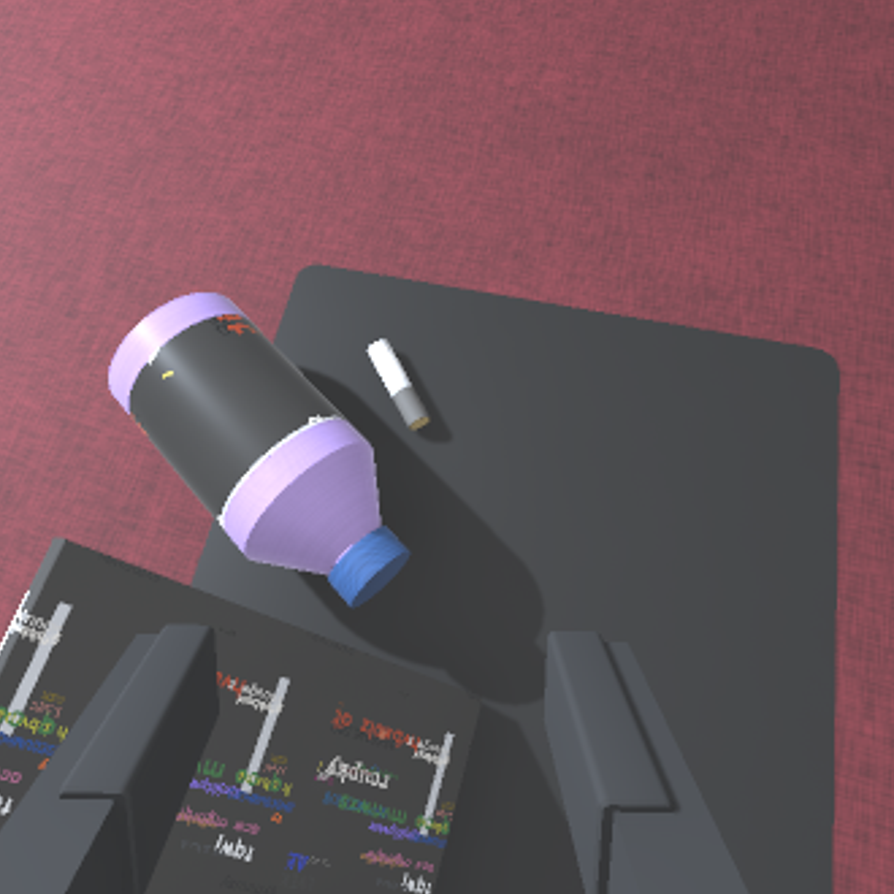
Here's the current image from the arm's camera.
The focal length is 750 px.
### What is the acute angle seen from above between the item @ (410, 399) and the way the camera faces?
roughly 26 deg

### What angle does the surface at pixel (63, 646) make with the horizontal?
roughly 42 deg

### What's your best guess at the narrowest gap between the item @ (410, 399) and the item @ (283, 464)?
roughly 3 centimetres

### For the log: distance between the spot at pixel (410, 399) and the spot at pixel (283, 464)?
roughly 8 centimetres

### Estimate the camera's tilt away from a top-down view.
roughly 20 deg

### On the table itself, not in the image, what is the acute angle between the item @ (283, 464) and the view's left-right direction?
roughly 46 deg

